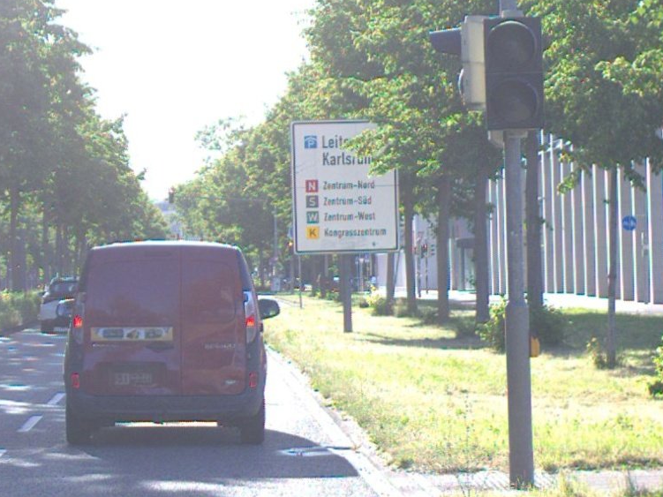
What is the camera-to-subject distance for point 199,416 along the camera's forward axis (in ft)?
82.9

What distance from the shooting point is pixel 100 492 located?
71.5 feet

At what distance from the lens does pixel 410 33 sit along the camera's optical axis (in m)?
62.9

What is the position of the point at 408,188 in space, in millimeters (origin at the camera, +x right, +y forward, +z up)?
(1720, 68328, 1350)

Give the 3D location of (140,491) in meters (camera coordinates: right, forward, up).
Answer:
(-1.38, 21.79, -1.74)

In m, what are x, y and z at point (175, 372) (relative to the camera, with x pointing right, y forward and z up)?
(-1.31, 25.33, -1.04)

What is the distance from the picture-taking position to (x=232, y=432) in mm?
25568

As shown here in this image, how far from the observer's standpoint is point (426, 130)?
202ft

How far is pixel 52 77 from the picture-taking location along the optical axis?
7101 centimetres

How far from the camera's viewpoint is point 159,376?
82.8 ft

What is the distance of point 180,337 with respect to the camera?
25.4 meters

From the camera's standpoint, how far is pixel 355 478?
2348cm
